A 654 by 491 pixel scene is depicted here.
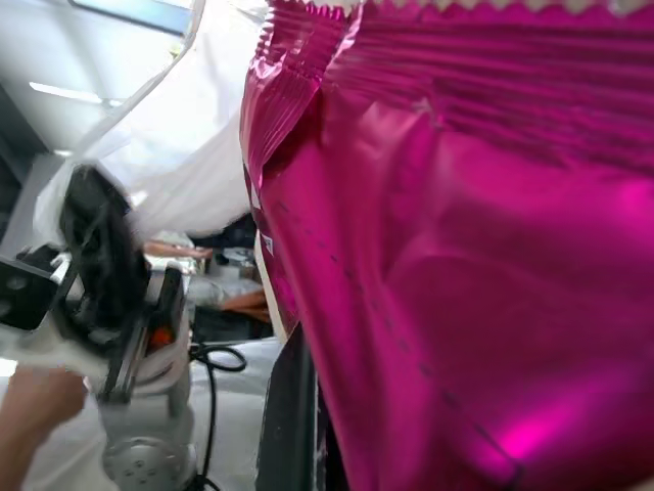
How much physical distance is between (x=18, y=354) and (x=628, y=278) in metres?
0.25

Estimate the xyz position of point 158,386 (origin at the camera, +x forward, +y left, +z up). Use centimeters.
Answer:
(25.3, 10.3, -8.9)

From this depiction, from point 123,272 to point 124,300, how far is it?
18 millimetres

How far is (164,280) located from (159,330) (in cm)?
2.9

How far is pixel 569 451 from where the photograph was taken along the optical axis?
6.2 centimetres

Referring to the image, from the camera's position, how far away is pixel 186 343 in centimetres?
26.2

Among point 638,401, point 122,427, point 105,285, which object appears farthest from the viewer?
point 122,427

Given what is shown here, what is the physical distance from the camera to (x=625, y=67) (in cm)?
6.2

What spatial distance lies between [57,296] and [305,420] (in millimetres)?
187

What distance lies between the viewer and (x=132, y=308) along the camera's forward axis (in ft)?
0.69

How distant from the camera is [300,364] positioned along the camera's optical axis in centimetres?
6.8

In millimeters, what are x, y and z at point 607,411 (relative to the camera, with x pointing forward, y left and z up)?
(50, -36, -21)

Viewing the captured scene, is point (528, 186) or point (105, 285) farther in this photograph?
point (105, 285)

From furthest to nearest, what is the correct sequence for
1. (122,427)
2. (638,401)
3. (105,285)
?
(122,427), (105,285), (638,401)

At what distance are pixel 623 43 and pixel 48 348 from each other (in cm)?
24.6

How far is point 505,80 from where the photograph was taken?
0.07m

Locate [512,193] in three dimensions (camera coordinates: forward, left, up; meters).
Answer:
(0.069, -0.033, 0.009)

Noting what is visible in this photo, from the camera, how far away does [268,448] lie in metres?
0.06

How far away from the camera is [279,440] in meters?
0.06

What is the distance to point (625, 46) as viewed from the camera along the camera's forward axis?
63 millimetres

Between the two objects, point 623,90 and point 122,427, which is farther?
point 122,427

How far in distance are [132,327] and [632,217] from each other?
8.65 inches
